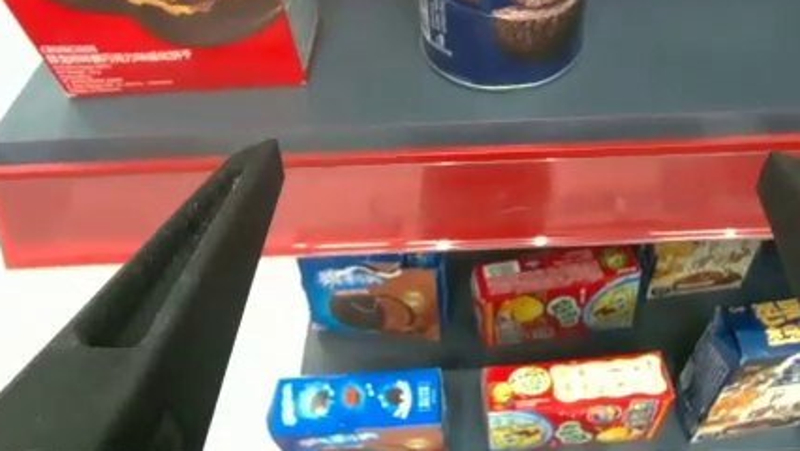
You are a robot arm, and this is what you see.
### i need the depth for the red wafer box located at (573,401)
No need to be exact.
That's 47 cm.

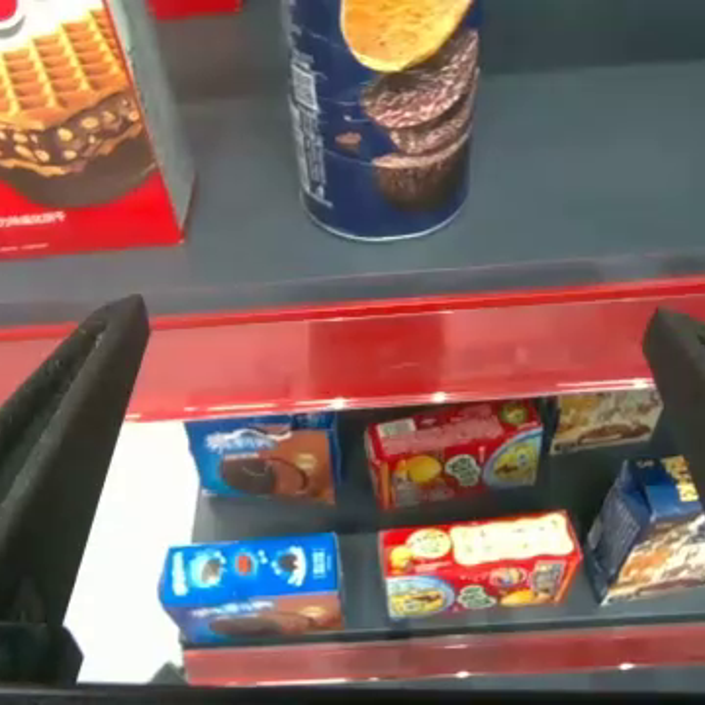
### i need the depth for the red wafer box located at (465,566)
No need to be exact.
That's 47 cm.

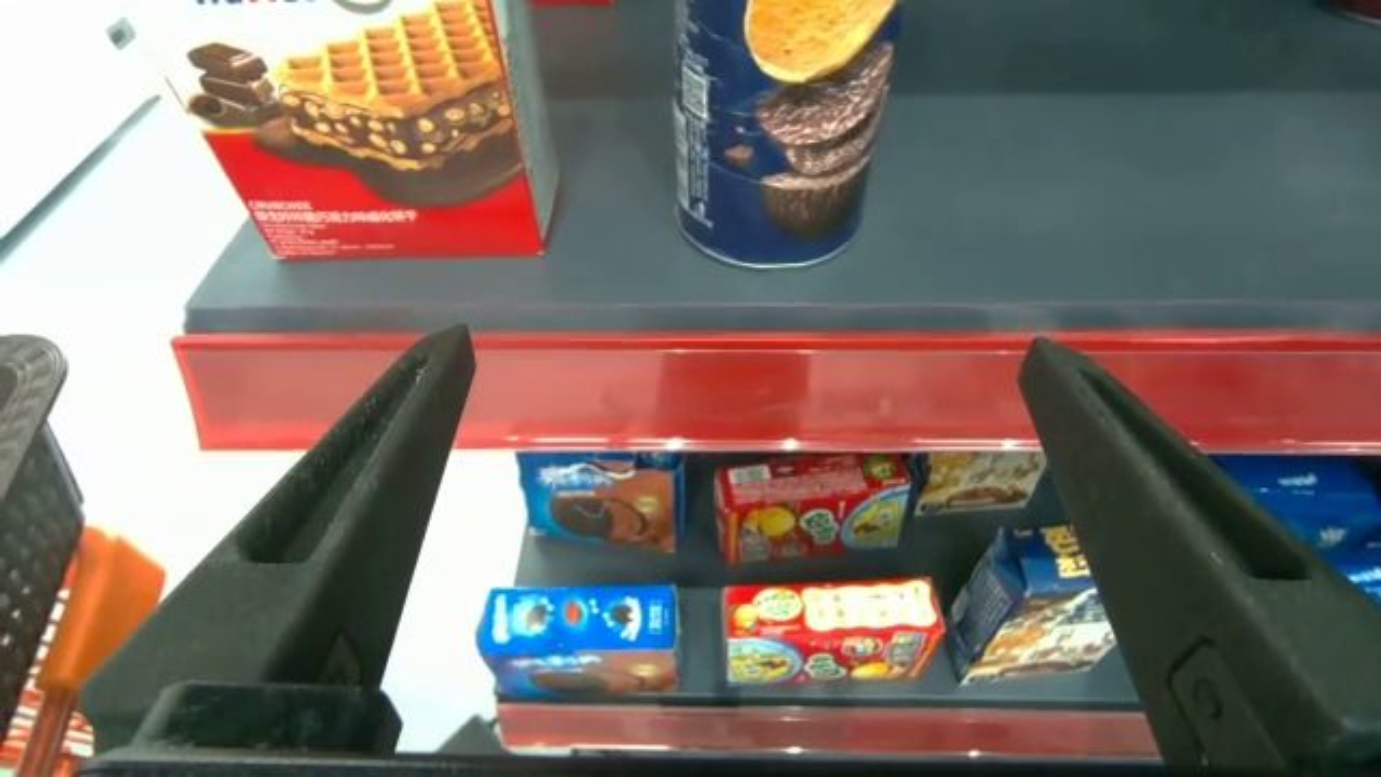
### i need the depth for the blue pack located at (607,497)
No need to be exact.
That's 55 cm.

